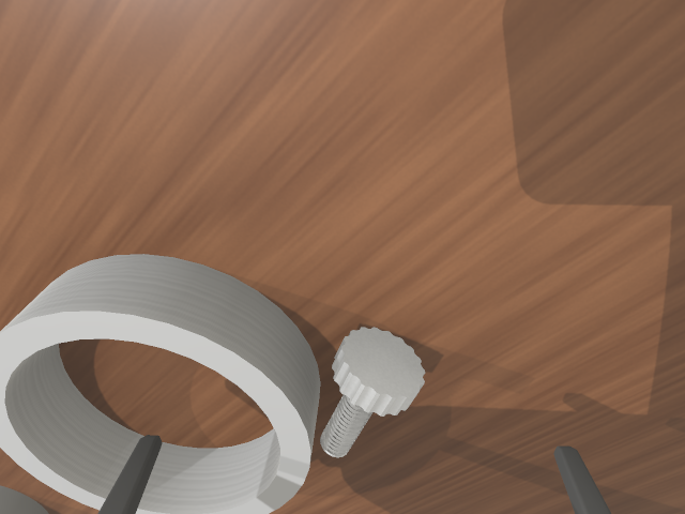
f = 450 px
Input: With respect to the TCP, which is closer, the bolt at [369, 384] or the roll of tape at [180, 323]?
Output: The bolt is nearer.
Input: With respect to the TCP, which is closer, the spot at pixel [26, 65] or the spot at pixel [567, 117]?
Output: The spot at pixel [567, 117] is nearer.
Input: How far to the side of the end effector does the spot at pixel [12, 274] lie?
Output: Roughly 9.8cm left for the spot at pixel [12, 274].
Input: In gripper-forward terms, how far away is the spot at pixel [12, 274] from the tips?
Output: About 3.1cm.
